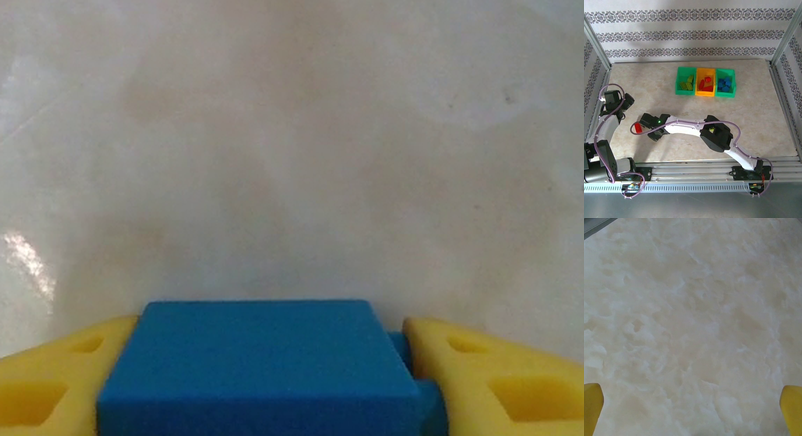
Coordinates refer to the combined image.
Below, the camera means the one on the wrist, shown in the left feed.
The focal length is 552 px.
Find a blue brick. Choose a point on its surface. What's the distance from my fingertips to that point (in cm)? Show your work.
Where the fingertips would meet: at (275, 346), depth ≈ 9.3 cm
Blue brick: at (259, 399), depth ≈ 6.5 cm
Ahead = object depth - fingertip depth = 6.5 - 9.3 = -2.8 cm
Right of the fingertips ≈ -0.2 cm
Down from the fingertips ≈ -0.4 cm
Straight-line distance = sqrt(ahead^2 + right^2 + down^2) = sqrt((-2.8)^2 + (-0.2)^2 + (-0.4)^2) = 2.8 cm
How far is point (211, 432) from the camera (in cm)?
6.5
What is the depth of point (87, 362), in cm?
7.4
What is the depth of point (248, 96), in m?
0.092
